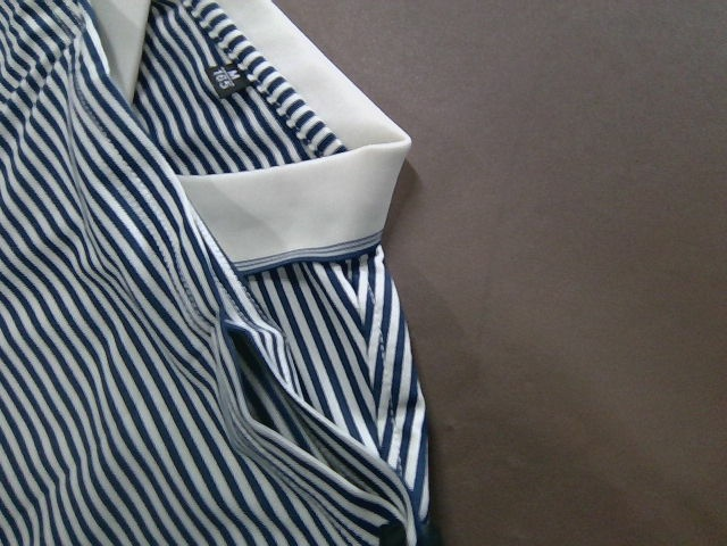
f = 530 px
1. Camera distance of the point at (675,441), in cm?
17.1
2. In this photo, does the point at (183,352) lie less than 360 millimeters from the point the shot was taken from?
Yes
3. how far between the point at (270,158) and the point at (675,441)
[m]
0.174
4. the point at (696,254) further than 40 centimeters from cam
No
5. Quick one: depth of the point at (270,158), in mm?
207
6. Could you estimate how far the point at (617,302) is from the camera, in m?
0.182
